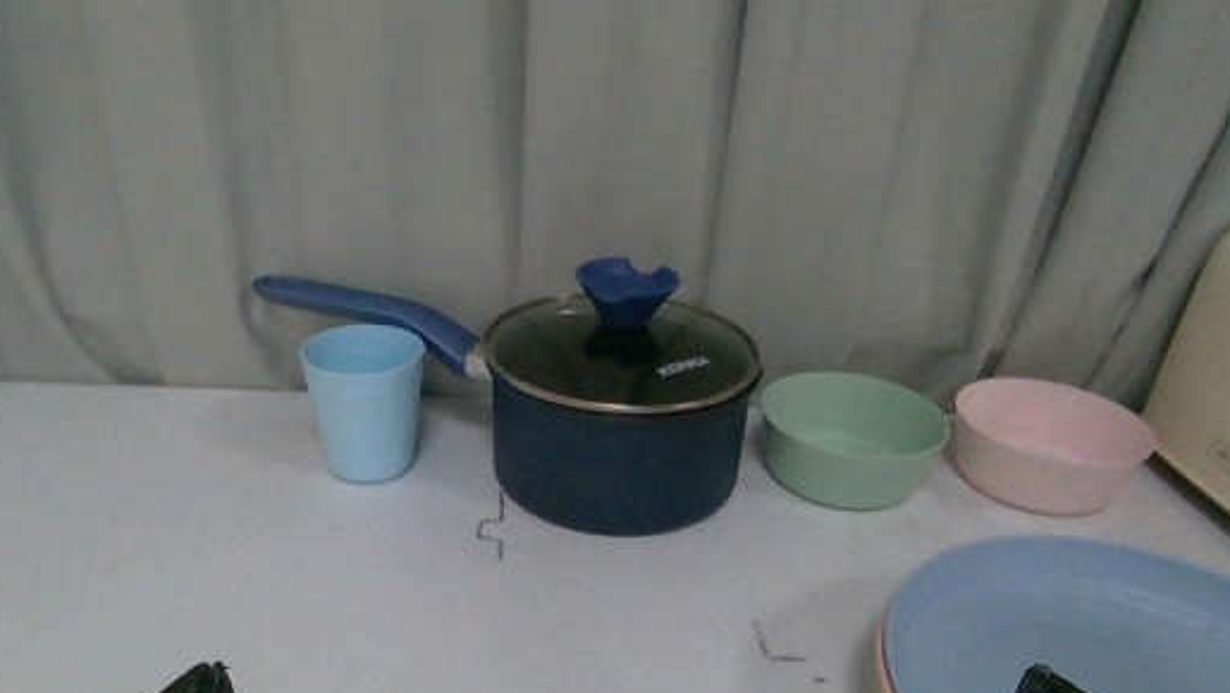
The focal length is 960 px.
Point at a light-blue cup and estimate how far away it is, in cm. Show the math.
Location: (361, 369)
Endpoints: (363, 326), (363, 481)
Apparent size = 481 - 326 = 155 px
True size: about 10.3 cm
Depth = focal length * true size / apparent size = 960 * 10.3 / 155 = 63.8 cm
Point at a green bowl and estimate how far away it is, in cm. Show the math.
Location: (822, 457)
Endpoints: (765, 442), (946, 442)
Apparent size = 946 - 765 = 181 px
True size: about 11.3 cm
Depth = focal length * true size / apparent size = 960 * 11.3 / 181 = 59.9 cm
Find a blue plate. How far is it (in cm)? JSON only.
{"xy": [1157, 636], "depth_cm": 47.6}
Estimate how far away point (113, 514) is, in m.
0.584
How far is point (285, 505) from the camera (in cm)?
59.7
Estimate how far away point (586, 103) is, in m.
0.576
